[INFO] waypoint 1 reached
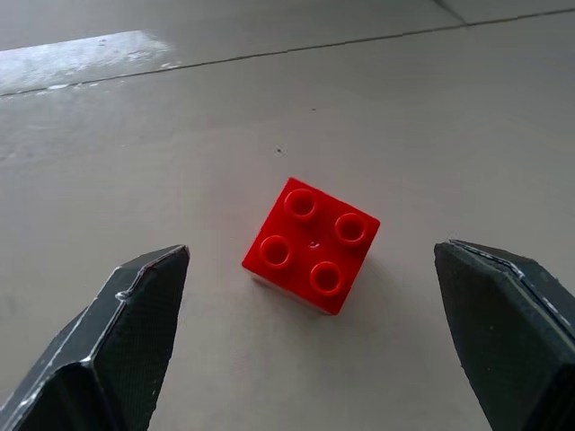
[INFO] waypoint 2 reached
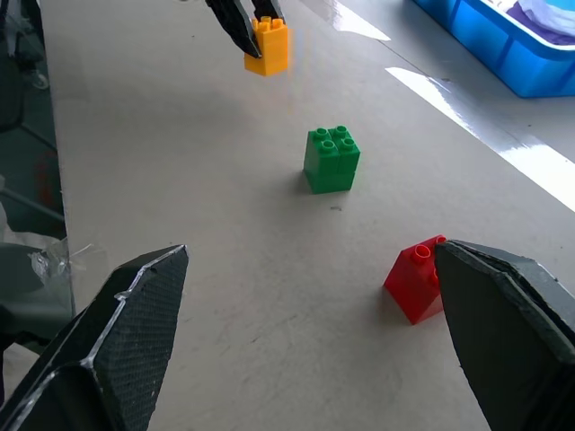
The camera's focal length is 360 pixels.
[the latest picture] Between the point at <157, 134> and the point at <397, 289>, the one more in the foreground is the point at <397, 289>.
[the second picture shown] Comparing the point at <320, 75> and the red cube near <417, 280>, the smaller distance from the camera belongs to the red cube near <417, 280>.
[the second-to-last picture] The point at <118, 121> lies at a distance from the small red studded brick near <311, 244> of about 10 cm.
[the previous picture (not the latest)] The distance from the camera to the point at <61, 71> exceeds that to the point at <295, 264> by 5 cm.
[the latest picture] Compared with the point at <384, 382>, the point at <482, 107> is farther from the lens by 17 cm.
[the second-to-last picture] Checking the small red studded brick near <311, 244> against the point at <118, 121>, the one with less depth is the small red studded brick near <311, 244>.
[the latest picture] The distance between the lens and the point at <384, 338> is 20 cm.
